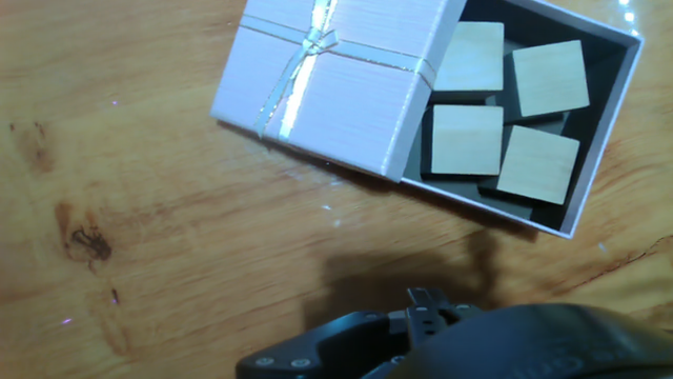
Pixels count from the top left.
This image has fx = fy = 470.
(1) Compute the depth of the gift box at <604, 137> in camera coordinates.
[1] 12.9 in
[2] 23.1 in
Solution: [1]
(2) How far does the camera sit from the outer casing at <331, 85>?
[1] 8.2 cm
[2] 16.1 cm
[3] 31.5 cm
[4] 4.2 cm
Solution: [3]
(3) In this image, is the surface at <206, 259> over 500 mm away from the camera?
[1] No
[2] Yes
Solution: [1]
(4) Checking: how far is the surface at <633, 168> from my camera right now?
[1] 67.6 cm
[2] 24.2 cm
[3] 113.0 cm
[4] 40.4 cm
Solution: [4]
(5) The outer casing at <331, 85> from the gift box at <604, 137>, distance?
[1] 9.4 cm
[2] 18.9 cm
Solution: [2]
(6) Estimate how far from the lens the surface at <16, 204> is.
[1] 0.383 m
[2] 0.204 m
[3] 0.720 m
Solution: [1]
